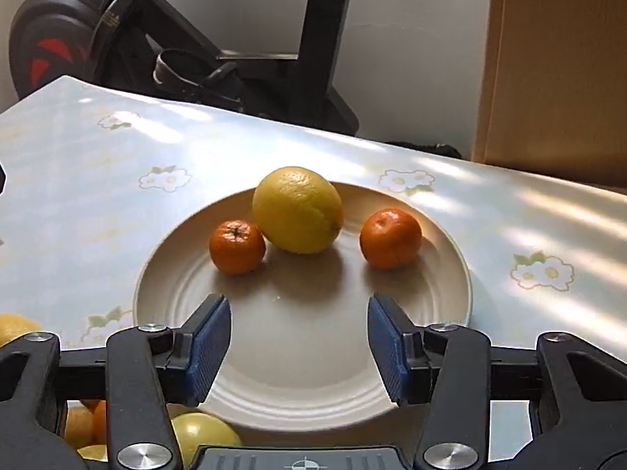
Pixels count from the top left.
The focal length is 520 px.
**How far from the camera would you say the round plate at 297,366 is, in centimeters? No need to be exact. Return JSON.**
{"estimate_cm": 28}

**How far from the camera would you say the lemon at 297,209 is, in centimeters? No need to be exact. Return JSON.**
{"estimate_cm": 32}

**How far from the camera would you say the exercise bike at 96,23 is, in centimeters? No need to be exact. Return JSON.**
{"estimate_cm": 94}

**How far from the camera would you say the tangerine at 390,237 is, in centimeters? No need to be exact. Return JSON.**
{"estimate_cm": 31}

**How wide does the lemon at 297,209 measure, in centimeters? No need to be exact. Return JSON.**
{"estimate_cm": 6}

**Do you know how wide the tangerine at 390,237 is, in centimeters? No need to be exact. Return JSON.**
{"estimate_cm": 4}

